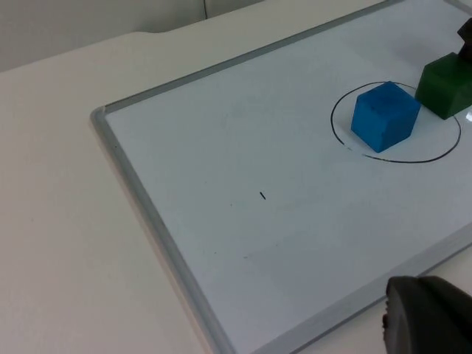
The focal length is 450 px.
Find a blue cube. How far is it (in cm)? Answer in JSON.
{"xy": [386, 113], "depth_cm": 48.3}
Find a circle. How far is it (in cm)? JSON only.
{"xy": [435, 138], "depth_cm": 52.9}
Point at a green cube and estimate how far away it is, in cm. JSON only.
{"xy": [445, 88], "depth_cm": 51.6}
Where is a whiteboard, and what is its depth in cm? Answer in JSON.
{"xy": [285, 228], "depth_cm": 45.8}
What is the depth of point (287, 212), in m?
0.471
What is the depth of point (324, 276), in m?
0.421
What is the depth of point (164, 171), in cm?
52.0
